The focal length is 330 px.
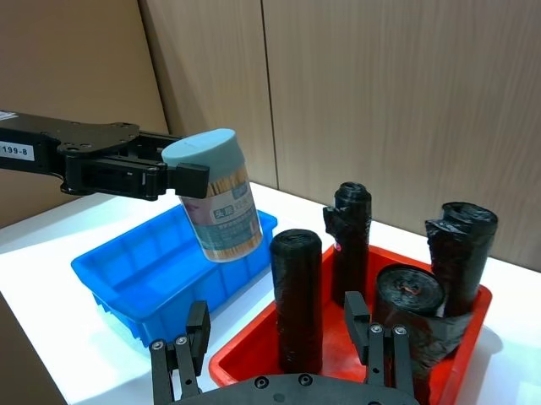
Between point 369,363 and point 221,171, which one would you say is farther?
point 221,171

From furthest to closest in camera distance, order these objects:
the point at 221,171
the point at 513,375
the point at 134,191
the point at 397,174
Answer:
the point at 397,174 → the point at 513,375 → the point at 221,171 → the point at 134,191

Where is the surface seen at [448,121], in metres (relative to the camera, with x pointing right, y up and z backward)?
(0.244, 0.112, -0.450)

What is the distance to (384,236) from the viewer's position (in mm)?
560

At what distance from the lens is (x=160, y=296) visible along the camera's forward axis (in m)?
0.472

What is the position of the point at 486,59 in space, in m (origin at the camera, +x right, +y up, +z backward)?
(0.259, 0.171, -0.393)

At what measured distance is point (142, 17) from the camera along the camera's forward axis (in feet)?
2.633

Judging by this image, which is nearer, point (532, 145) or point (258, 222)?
point (258, 222)

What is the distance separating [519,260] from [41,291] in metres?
0.702

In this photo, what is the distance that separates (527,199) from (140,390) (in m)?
0.518

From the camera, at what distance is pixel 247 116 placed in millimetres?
714

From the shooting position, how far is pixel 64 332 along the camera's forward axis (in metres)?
0.431

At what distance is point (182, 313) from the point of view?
15.53 inches

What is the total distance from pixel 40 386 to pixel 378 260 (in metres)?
0.891

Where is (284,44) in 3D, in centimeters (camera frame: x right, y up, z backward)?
(2.7, 27.7, -57.6)

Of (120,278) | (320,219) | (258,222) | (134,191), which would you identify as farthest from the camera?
(320,219)

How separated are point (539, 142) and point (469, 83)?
0.107 metres

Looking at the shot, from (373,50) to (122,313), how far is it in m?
0.476

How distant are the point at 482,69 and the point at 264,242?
358mm

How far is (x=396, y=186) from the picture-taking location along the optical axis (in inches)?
21.49

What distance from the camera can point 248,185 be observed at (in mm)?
226

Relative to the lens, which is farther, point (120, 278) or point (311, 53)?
point (311, 53)

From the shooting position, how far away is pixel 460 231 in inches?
11.33
